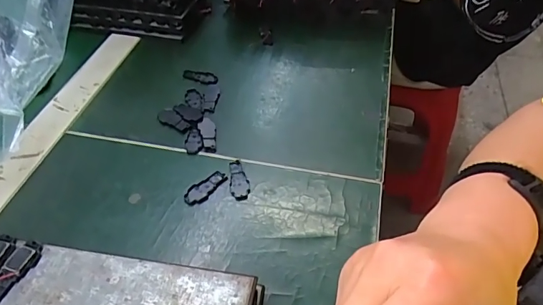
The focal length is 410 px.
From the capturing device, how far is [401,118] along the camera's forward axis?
1422mm

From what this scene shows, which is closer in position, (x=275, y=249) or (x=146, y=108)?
(x=275, y=249)

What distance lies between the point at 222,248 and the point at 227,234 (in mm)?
12

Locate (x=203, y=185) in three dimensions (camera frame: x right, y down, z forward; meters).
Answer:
(-0.057, 0.027, 0.340)

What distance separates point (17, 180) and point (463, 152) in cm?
134.1

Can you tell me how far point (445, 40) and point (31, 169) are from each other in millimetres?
665

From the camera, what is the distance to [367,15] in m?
0.49

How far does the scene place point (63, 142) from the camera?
389 mm

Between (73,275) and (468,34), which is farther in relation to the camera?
(468,34)

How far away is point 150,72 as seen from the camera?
468mm

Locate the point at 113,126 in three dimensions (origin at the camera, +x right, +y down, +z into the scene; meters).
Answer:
(-0.153, -0.025, 0.398)

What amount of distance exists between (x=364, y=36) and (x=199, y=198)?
28.3cm

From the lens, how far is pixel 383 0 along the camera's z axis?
47.4cm

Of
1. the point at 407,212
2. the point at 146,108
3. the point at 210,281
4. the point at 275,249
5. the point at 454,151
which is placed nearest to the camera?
the point at 210,281

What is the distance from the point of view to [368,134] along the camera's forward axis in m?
0.39

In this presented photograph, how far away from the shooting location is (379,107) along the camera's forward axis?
40.1cm

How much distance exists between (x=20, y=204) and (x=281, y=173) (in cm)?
21.4

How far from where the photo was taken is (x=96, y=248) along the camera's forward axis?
0.31m

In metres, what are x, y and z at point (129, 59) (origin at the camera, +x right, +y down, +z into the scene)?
(-0.167, -0.109, 0.480)

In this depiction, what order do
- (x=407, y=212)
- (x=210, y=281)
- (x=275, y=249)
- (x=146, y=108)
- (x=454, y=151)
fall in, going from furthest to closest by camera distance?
1. (x=454, y=151)
2. (x=407, y=212)
3. (x=146, y=108)
4. (x=275, y=249)
5. (x=210, y=281)

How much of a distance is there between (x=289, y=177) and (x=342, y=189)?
4.4 cm

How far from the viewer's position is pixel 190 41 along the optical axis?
499 mm
